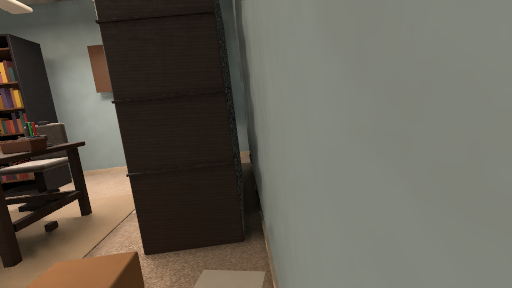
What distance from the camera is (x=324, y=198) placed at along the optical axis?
238mm

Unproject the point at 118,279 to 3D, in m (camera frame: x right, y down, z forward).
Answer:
(-0.601, 0.592, 1.043)

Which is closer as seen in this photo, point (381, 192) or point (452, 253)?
point (452, 253)

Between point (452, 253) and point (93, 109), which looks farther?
point (93, 109)

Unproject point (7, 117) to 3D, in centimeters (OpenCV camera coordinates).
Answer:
(-394.5, -42.1, 378.9)

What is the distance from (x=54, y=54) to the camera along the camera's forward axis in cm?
408.8

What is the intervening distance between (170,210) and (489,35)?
5.446 feet

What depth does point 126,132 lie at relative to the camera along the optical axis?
145.2cm

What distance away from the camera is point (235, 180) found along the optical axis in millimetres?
1540

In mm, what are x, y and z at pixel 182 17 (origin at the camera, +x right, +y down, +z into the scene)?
(-426, -733, 1382)

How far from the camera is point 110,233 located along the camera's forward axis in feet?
6.447

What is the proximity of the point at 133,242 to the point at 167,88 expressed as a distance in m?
1.181

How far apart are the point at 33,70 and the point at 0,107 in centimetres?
67.7

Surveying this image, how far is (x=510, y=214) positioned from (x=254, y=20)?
0.739m

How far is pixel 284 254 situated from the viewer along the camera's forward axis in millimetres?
663

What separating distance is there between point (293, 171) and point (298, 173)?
0.119ft

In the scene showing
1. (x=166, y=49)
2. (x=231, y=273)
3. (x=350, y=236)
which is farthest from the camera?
(x=166, y=49)

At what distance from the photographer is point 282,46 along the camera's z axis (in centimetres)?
35.0

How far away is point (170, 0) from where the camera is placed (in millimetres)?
1366

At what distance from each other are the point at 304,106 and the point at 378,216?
0.515 ft

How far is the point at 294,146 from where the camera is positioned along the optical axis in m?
0.352

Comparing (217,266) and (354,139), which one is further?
(217,266)

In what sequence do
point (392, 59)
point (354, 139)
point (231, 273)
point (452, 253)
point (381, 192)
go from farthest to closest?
point (231, 273)
point (354, 139)
point (381, 192)
point (392, 59)
point (452, 253)
